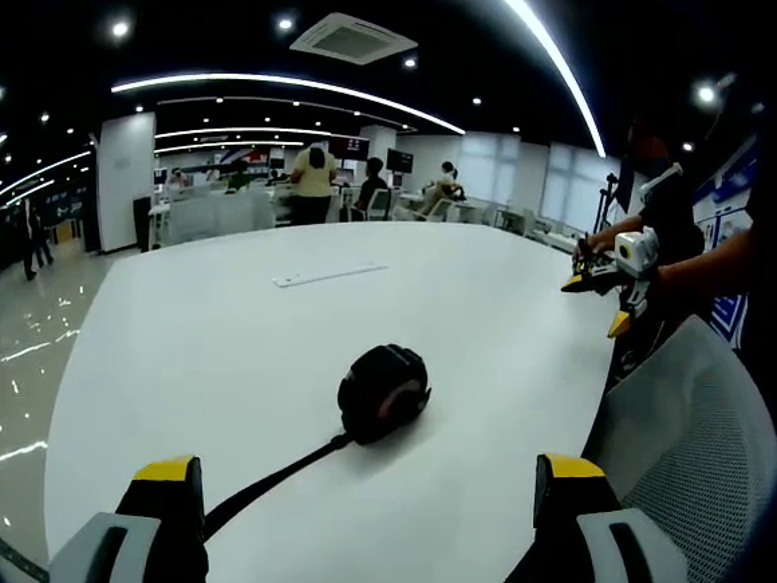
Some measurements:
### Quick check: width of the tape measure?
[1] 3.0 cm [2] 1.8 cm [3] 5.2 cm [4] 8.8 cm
4

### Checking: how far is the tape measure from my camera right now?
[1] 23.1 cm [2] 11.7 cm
1

